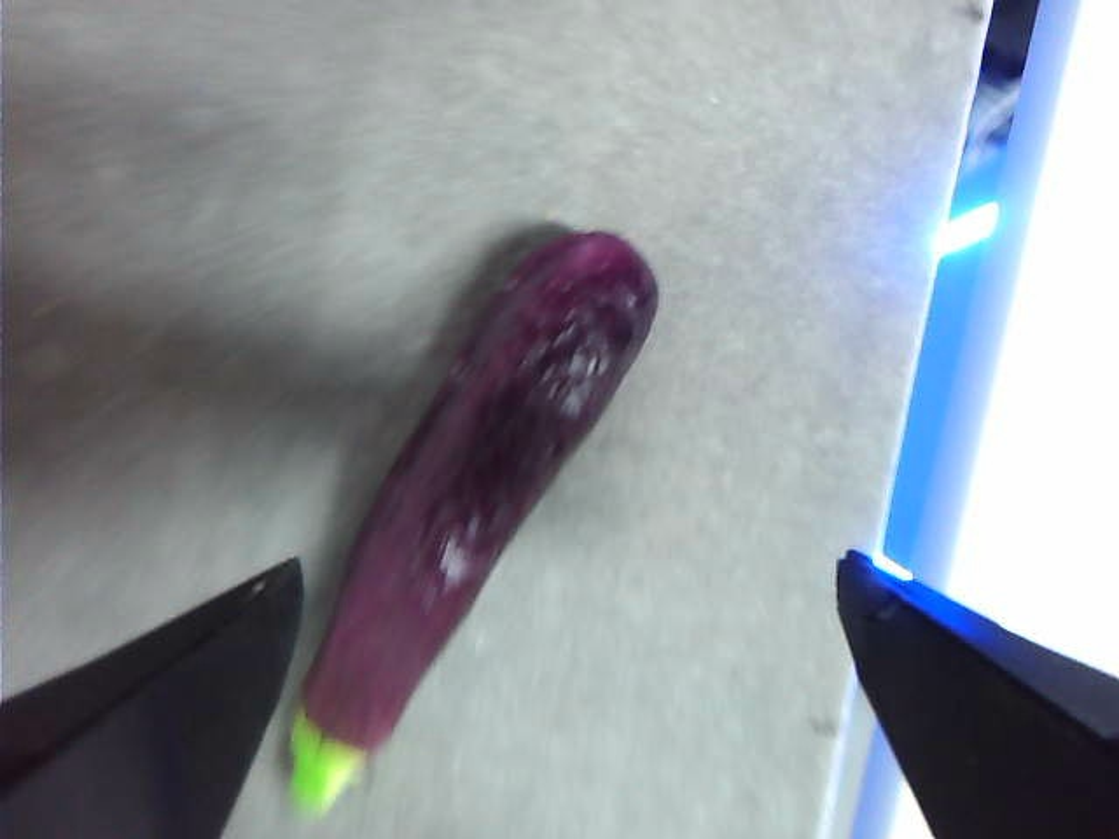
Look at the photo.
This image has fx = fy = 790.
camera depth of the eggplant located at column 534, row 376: 19.4 centimetres
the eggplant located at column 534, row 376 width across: 3.5 centimetres
